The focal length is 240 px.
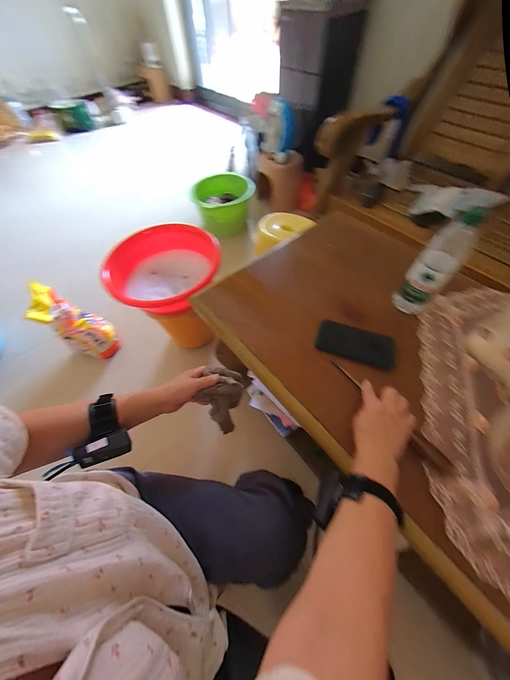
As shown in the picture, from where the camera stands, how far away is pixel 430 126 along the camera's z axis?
1.256 meters

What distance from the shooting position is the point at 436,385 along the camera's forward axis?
0.462 m

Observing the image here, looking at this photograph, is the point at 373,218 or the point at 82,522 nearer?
the point at 82,522

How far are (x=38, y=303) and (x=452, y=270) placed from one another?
126.7cm

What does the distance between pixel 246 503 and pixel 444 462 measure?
0.330 meters

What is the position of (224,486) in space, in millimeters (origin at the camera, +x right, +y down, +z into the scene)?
(-57, 269, 441)

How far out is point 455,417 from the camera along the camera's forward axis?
424 mm

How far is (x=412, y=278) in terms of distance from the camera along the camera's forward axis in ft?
1.642

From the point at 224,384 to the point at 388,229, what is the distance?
3.505 ft

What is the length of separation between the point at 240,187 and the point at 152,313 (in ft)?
3.719

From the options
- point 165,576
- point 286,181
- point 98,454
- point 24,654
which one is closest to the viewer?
point 24,654

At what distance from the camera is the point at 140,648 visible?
191mm

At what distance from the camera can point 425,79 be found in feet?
3.937

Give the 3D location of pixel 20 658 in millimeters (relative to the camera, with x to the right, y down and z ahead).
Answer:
(-133, 181, 136)

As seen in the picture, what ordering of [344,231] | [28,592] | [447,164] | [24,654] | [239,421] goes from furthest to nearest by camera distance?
[447,164] > [239,421] > [344,231] > [28,592] > [24,654]

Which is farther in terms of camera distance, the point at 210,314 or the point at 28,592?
the point at 210,314

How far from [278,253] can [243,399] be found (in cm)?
63.5

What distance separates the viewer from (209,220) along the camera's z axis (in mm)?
1403

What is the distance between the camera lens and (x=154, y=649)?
198 millimetres

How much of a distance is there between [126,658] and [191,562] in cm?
17.3

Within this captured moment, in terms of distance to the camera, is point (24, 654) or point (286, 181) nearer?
point (24, 654)

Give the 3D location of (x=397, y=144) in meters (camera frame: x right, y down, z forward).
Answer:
(0.805, -1.103, 1.354)

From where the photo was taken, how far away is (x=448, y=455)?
0.399m
